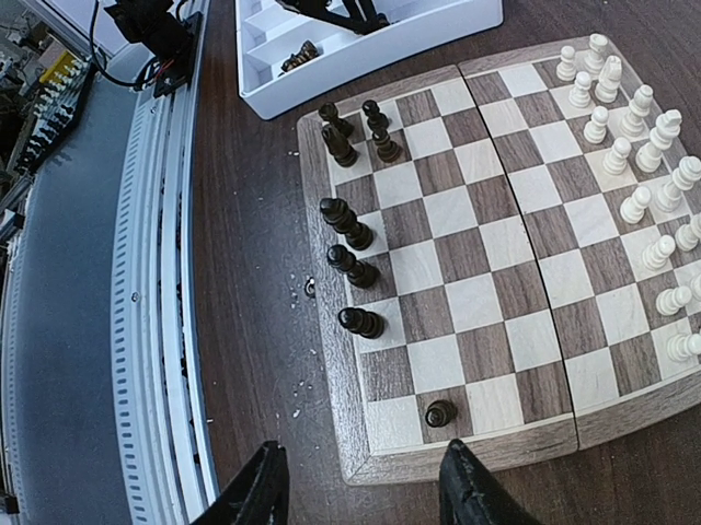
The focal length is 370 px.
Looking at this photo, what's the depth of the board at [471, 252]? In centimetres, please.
Maybe 22.0 centimetres.
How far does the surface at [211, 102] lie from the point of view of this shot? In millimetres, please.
Somewhere near 401 millimetres.
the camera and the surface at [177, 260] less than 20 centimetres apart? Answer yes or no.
no
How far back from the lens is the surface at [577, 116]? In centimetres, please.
Depth: 21.9 centimetres.
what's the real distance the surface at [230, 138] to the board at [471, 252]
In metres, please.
I'd say 0.278 metres.
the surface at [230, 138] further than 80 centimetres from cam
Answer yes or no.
no
